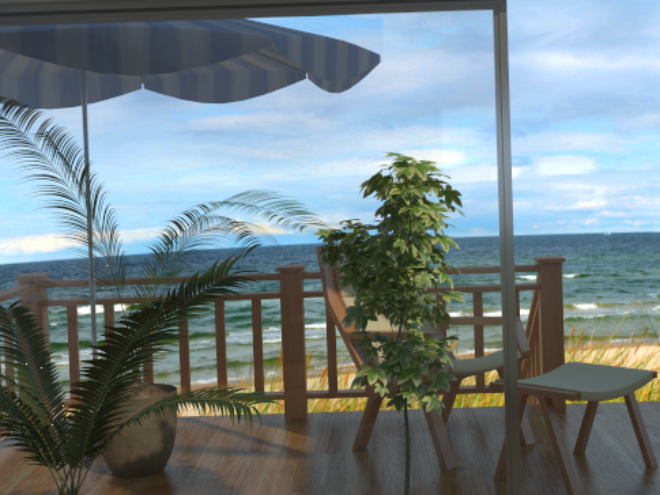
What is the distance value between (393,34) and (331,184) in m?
0.61

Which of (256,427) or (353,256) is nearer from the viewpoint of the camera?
(353,256)

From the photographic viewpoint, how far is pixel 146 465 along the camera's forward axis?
15.2 ft

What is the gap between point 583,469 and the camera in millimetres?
5267

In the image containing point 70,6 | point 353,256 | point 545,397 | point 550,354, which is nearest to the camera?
point 353,256

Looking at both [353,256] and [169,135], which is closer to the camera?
[353,256]

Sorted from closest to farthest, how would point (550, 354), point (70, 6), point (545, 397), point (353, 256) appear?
point (353, 256), point (70, 6), point (545, 397), point (550, 354)

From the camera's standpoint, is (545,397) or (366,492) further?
(545,397)

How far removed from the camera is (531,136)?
11.0 metres

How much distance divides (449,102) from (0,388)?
78.9 inches

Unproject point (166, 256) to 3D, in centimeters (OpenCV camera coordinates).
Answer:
(-61, 3, 458)

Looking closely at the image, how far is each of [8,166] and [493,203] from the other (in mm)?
1824

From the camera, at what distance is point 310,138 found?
14.8 feet

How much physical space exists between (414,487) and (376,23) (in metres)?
1.76

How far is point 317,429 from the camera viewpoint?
15.1 ft

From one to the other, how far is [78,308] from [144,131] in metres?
0.71

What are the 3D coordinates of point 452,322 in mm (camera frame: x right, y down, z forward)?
(463, 284, 4546)

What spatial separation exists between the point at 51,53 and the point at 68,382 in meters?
1.24

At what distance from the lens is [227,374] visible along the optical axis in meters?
4.60

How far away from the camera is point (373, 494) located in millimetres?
4610

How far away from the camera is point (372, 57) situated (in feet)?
14.7

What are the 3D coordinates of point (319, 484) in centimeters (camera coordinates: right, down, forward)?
(-4, 90, 462)

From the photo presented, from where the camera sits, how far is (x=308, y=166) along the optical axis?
14.9ft
